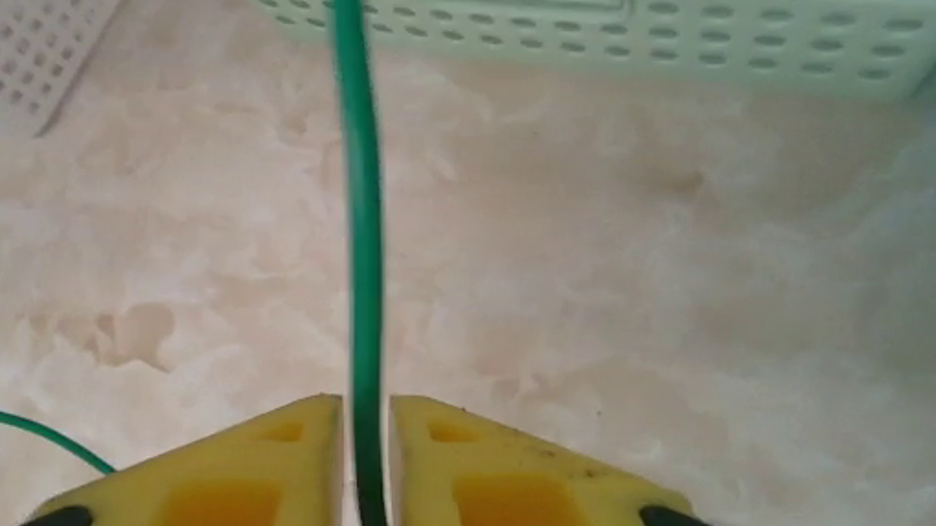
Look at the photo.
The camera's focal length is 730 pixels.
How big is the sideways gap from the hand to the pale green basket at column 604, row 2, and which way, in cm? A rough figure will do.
Right by 7 centimetres
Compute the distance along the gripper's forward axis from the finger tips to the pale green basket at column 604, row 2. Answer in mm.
133 millimetres
